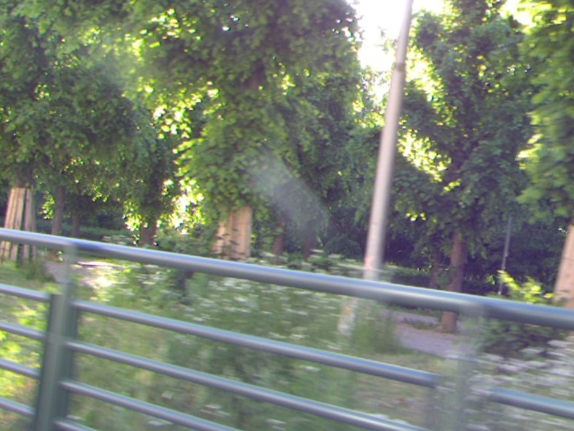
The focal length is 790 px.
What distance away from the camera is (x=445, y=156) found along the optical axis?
1934 centimetres

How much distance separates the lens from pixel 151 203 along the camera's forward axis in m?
28.9

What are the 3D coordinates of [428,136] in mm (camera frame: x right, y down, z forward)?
(3286, -1798, 18284)

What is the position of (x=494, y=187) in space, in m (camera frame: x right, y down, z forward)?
(4.64, -0.65, 17.33)

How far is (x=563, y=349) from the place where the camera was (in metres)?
9.13

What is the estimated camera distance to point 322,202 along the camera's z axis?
81.2 ft

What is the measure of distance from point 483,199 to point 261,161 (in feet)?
20.4

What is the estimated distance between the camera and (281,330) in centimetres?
541

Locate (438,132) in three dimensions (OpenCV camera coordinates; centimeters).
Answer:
(353, -189, 1834)

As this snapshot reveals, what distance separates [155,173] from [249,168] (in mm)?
15956

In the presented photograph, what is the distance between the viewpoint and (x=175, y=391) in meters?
5.78

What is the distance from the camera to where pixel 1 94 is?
1854cm

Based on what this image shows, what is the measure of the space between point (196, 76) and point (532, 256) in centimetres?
2386

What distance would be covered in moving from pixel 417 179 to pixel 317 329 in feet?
42.5

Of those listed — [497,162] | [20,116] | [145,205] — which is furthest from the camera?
[145,205]

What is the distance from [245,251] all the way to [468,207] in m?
6.65

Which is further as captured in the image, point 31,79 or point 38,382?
point 31,79

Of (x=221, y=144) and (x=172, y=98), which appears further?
(x=172, y=98)

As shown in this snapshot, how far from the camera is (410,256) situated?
1737 inches

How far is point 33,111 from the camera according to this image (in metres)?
17.6

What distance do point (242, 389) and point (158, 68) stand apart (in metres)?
9.32

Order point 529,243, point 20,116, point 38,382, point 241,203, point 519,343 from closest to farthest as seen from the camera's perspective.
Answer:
point 38,382, point 519,343, point 241,203, point 20,116, point 529,243

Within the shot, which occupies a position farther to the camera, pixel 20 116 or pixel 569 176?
pixel 20 116
